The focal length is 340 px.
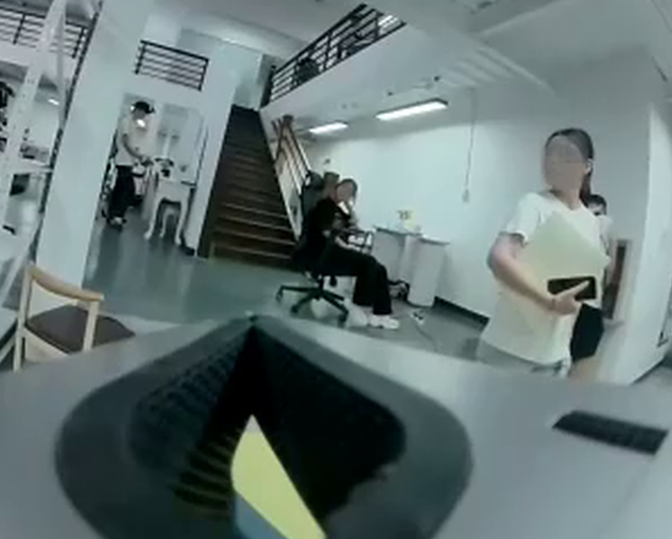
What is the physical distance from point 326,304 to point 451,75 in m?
2.77

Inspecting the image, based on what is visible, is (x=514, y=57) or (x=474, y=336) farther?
(x=474, y=336)

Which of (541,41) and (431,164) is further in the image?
(431,164)

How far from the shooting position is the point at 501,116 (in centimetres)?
338.4

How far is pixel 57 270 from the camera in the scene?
1.36 metres

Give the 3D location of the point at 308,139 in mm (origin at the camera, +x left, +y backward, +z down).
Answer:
(323, -4399, -1741)

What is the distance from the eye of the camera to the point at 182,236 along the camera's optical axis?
11.887ft

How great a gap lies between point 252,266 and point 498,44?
10.266ft

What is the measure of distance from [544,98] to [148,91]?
466.3 centimetres

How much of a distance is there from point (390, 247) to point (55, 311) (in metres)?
3.73

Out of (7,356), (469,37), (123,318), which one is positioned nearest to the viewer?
(7,356)

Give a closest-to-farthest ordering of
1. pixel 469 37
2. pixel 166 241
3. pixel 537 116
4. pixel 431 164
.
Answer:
pixel 469 37, pixel 537 116, pixel 166 241, pixel 431 164

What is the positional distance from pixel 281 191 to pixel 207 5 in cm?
325.4

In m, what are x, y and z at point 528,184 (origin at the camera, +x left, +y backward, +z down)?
(-1.905, -3.222, -0.713)

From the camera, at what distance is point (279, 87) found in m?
4.27

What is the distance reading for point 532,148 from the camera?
3.15 metres

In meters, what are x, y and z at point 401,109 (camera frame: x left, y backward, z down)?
(-0.896, -3.997, -1.921)

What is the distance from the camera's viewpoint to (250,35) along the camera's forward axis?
4247 mm

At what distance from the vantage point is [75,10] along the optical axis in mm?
962

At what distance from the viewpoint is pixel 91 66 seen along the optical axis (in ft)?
3.68

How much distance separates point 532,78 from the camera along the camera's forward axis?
2.65m

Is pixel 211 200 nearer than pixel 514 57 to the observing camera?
No

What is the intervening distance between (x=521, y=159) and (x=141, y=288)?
357.9 centimetres
